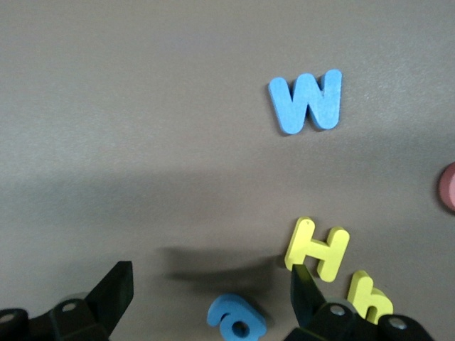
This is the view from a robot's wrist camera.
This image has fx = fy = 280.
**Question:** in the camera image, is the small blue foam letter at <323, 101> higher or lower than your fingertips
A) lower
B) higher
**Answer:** B

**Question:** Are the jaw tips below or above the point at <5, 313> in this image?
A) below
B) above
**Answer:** B

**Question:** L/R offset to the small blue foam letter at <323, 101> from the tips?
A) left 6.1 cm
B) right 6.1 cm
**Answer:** B

